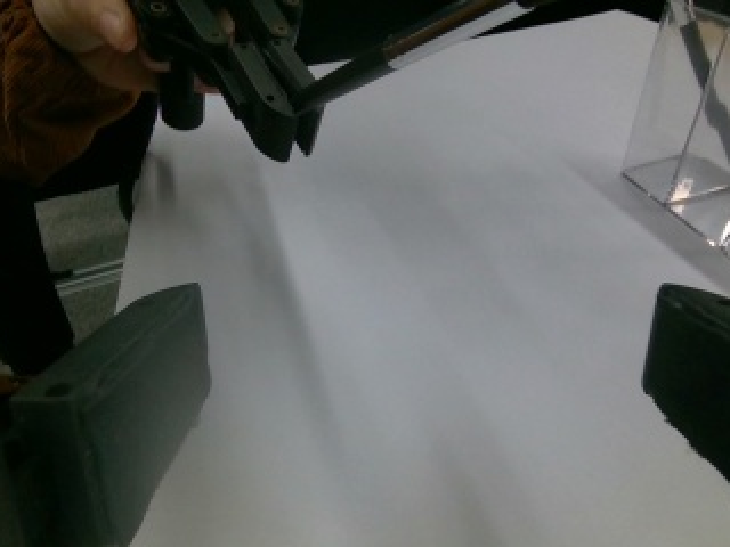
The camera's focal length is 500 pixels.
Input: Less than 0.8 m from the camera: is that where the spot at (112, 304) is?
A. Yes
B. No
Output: B
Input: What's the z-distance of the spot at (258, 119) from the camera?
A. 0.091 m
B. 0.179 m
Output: B
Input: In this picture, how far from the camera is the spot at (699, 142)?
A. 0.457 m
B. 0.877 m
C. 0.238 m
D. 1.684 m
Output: C
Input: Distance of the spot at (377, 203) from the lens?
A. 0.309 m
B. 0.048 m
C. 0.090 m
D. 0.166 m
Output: A
